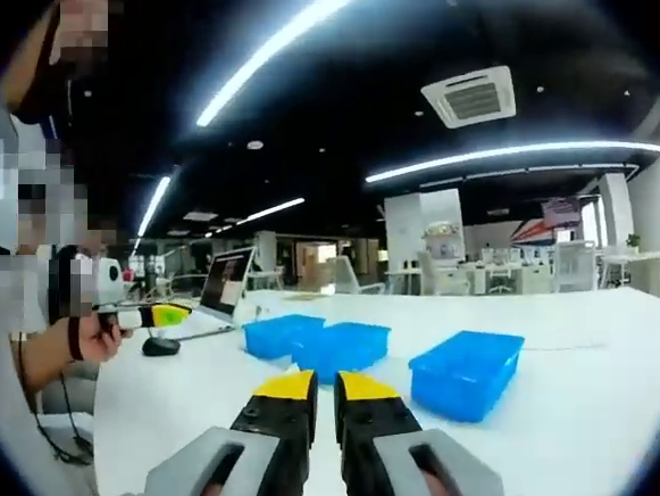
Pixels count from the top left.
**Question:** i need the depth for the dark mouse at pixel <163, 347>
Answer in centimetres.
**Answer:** 39.9 centimetres

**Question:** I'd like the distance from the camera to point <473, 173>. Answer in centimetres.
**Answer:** 408.2 centimetres

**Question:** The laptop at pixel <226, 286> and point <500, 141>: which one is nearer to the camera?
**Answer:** the laptop at pixel <226, 286>

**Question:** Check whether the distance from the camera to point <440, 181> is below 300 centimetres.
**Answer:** no

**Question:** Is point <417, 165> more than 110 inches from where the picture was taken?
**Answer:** yes

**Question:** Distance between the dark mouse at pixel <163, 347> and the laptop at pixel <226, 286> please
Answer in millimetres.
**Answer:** 362 millimetres

